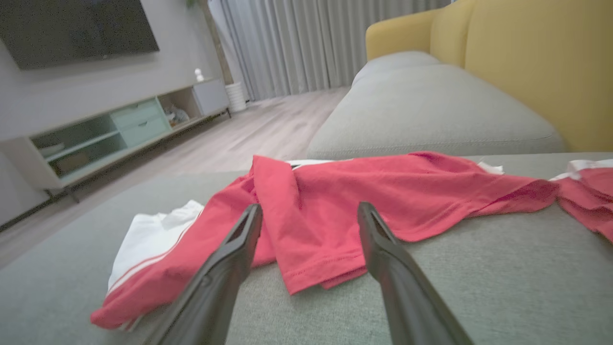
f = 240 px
How far does the dark screen at [72, 28] lie from the point of view of this shot? Report lengths in cm. Number only.
164.5
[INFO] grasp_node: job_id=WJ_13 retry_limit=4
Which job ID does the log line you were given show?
The log line shows job ID WJ_13.
Compare the point at [77, 166] with the point at [412, 322]: which one is closer to the camera?
point at [412, 322]
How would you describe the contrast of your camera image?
Low and a bit hazy
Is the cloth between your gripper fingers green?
No, the cloth between your fingers is red and white, not green.
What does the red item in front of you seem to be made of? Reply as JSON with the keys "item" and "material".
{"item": "red garment or cloth", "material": "fabric"}
